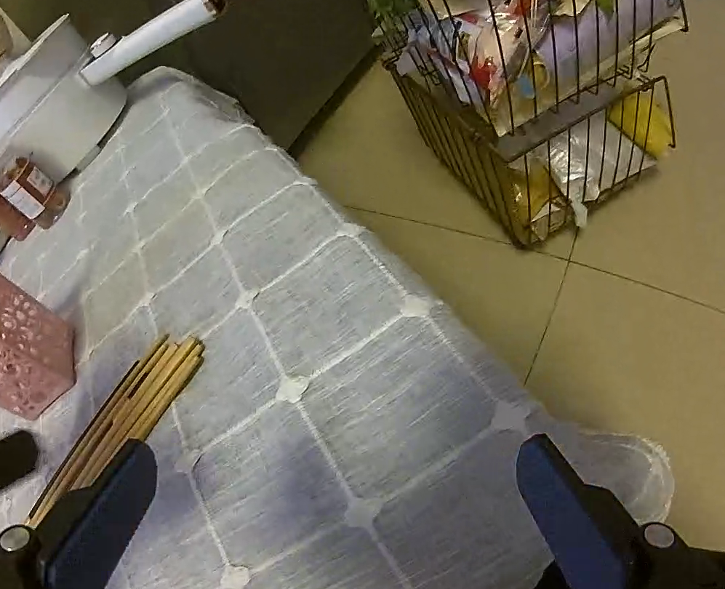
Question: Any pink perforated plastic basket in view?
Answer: yes

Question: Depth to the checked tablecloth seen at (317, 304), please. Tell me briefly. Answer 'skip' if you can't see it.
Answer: It's roughly 9.3 inches from the lens.

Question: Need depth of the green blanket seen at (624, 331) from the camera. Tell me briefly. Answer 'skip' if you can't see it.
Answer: skip

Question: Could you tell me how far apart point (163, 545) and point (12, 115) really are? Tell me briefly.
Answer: About 20.2 inches apart.

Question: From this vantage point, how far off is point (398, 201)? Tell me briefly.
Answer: I'd estimate 27.5 inches.

